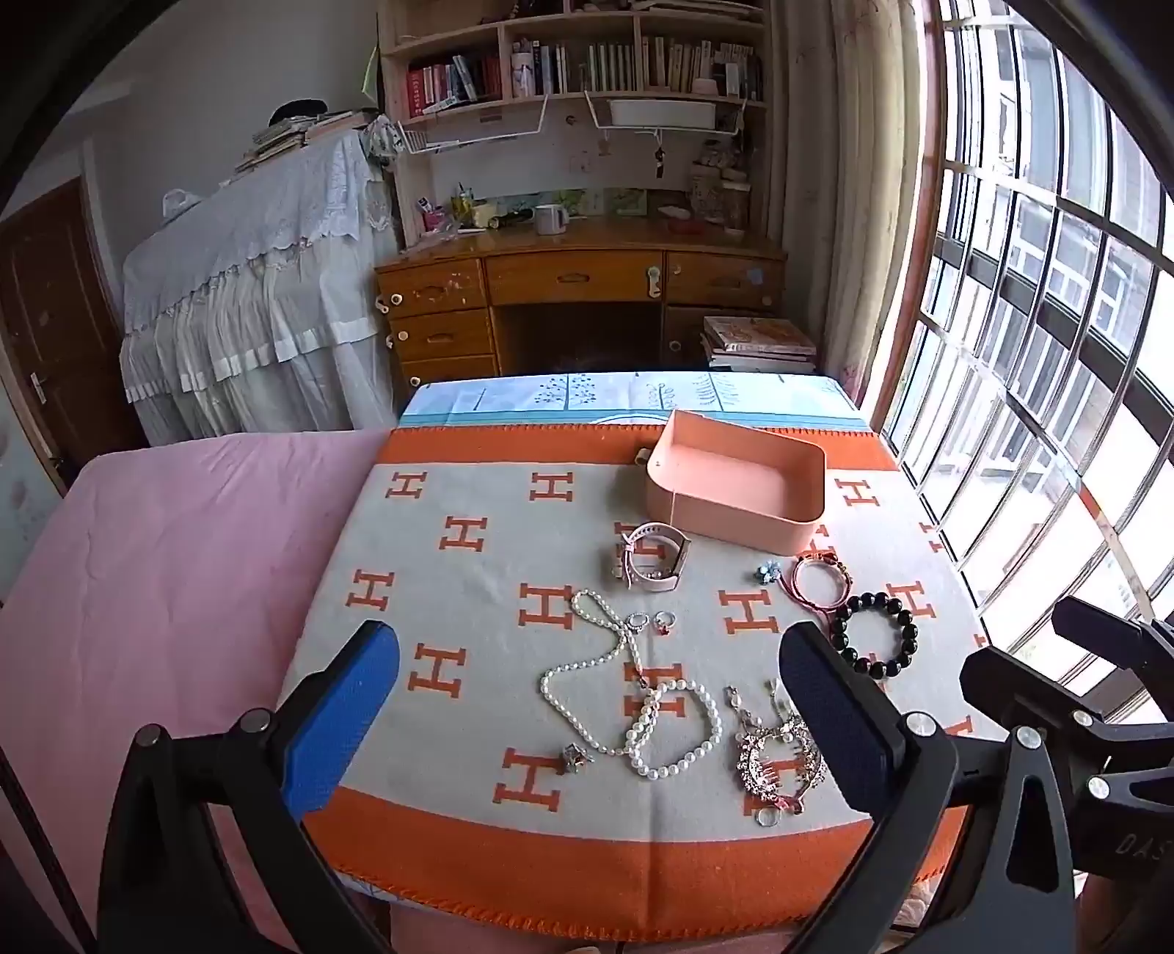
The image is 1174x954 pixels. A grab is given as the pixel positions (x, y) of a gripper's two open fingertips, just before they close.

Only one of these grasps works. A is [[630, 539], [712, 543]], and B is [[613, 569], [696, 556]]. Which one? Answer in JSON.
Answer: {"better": "B", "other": "slips"}

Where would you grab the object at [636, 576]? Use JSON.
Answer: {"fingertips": [[611, 557], [697, 565]]}

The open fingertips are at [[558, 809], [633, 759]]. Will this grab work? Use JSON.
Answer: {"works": false, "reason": "misses"}

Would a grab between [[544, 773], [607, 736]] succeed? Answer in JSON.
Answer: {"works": true}

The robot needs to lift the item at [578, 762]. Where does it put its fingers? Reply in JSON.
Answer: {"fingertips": [[558, 749], [602, 766]]}

